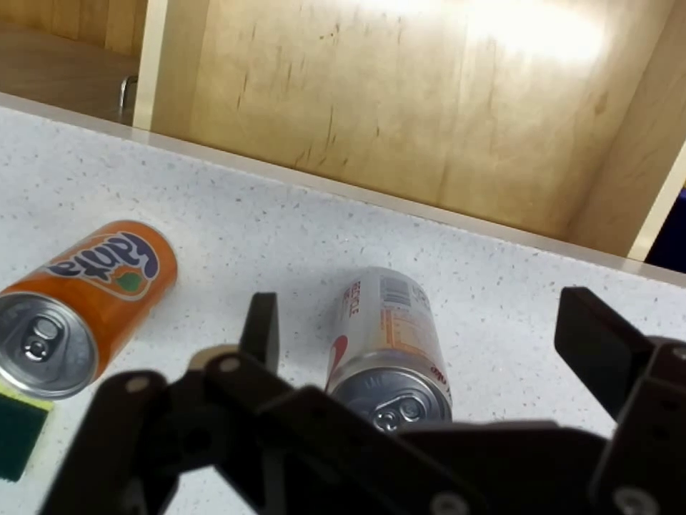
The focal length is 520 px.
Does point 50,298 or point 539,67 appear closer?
point 50,298

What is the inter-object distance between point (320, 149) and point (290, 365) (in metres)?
0.193

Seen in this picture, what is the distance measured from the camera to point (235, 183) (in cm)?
29.9

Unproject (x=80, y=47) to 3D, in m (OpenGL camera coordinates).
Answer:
(-0.473, 0.378, -0.915)

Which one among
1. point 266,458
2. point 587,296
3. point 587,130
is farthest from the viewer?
point 587,130

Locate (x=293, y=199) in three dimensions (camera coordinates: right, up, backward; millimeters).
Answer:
(-29, 33, -301)

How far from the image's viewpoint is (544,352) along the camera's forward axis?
1.083 ft

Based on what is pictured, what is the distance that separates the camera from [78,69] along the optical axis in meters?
0.685

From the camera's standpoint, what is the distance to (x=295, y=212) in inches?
11.97

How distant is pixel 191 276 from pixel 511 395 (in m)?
0.217

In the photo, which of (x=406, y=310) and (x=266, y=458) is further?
(x=406, y=310)

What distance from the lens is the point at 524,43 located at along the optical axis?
0.410 m

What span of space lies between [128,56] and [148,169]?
2.705ft

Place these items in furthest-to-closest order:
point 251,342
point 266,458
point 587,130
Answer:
1. point 587,130
2. point 251,342
3. point 266,458

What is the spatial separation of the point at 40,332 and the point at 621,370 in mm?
218

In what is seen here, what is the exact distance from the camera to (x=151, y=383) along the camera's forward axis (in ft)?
0.343

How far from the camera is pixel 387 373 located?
8.67 inches

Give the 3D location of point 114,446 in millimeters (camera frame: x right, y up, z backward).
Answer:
(-39, -32, -87)

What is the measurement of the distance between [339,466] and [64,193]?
0.290 m

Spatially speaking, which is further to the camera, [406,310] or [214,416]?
[406,310]

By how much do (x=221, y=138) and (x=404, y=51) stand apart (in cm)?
16.7

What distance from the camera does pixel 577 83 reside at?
41.9cm

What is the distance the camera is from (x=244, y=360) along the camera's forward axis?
0.113 m
